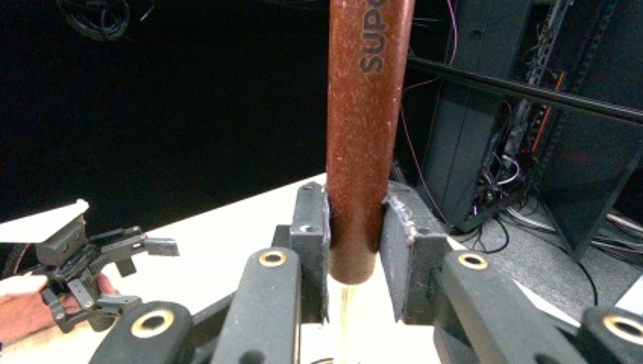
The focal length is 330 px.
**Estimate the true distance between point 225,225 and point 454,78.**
About 96.7 cm, straight-line.

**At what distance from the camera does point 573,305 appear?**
123.6 cm or so.

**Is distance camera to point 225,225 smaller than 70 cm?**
Yep.

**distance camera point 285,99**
Around 115.5 cm.

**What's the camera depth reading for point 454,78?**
About 115.2 cm from the camera.

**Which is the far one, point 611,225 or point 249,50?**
Point 611,225 is further away.

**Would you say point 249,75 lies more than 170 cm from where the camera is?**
Nope.

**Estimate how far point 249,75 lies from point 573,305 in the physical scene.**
144.8 cm

